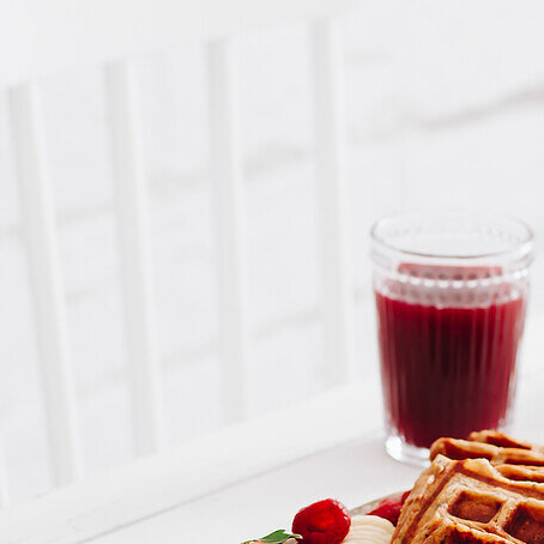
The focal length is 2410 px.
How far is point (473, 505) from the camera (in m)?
1.042
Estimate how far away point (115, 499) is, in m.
1.185
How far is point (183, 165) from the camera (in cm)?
167.5
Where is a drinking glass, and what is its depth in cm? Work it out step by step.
Position in the image: (447, 322)
Edge pixels: (425, 461), (460, 211)
Size in the image = √((460 - 425)² + (461 - 211)²) = 252 px
Physical size ≈ 12.6 cm
Distance from the camera = focal length · physical size / size in the image = 2410 · 12.6 / 252 = 120.5 cm
